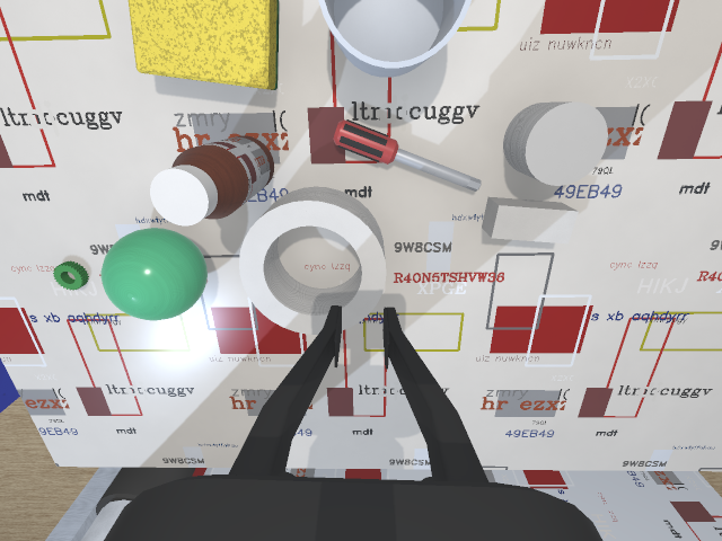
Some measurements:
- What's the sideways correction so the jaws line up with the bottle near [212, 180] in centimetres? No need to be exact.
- Left 8 cm
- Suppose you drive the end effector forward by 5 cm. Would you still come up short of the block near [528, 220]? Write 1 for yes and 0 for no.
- 1
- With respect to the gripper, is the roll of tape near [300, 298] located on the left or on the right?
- Left
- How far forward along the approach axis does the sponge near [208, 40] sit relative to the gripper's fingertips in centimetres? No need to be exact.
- Approximately 10 cm
